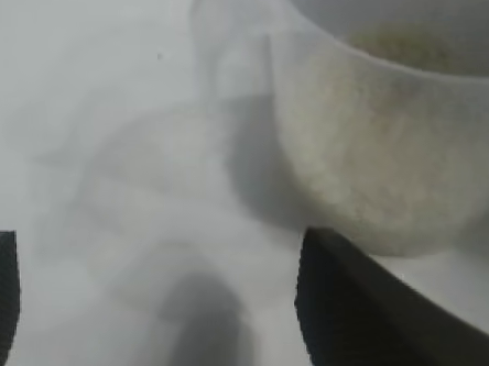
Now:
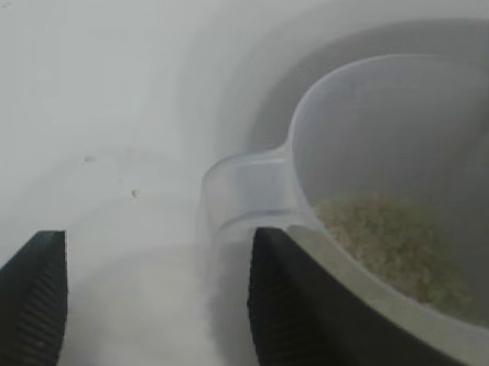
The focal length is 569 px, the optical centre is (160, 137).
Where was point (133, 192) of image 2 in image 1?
[149, 58]
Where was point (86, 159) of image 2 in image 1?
[104, 32]
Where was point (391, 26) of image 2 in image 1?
out of view
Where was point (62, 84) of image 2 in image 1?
out of view
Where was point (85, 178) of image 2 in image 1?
[103, 49]
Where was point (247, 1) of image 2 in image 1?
out of view
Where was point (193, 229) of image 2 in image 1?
[207, 85]
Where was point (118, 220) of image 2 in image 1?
[135, 83]
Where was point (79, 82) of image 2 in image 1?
out of view
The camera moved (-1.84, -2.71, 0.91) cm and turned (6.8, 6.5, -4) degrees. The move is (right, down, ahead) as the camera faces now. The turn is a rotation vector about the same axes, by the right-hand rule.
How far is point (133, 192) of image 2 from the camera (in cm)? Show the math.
Same point in image 1: (149, 58)
Lens distortion: small
Without the rotation = (149, 58) rotated by (-6.8, -6.5, 4) degrees = (88, 123)
Disparity in y = 123 − 192 = -69 px
Pixels from centre = 123 − 137 = -14 px
Depth = (focal length × move down − pixels from centre × move ahead) / disparity = (569 × (-2.71) − (-14) × 0.91) / (-69) = (-1541.99 − (-12.74)) / (-69) = -1529.25 / (-69) = 22.2 cm
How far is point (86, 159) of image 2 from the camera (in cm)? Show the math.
Same point in image 1: (104, 32)
Lens distortion: small
Without the rotation = (104, 32) rotated by (-6.8, -6.5, 4) degrees = (44, 94)
Disparity in y = 94 − 159 = -65 px
Pixels from centre = 94 − 137 = -43 px
Depth = (focal length × move down − pixels from centre × move ahead) / disparity = (569 × (-2.71) − (-43) × 0.91) / (-65) = (-1541.99 − (-39.13)) / (-65) = -1502.86 / (-65) = 23.1 cm
